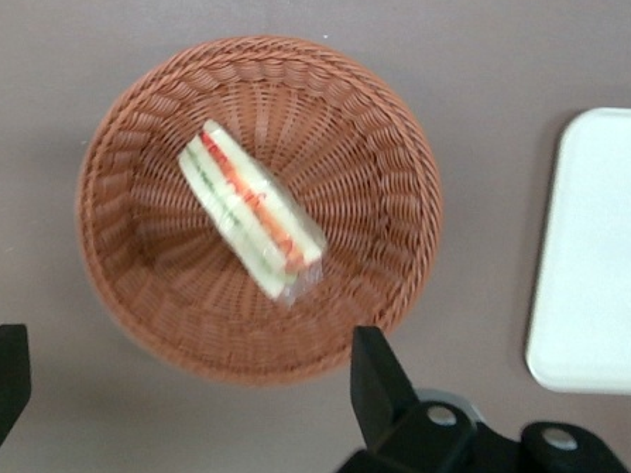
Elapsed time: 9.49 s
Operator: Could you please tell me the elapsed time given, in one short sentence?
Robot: The elapsed time is 9.49 s.
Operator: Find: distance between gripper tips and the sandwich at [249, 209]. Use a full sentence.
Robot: The distance separating the sandwich at [249, 209] from the fingertips is 0.234 m.
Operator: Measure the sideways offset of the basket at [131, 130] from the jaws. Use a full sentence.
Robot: Relative to the jaws, the side-to-side position of the basket at [131, 130] is 0.070 m to the left.
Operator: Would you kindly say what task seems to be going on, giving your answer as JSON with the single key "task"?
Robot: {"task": "picking up a sandwich from a basket or placing it there"}
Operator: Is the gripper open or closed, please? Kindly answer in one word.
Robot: Open
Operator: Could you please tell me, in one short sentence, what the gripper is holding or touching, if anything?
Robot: The gripper does not appear to be holding anything.
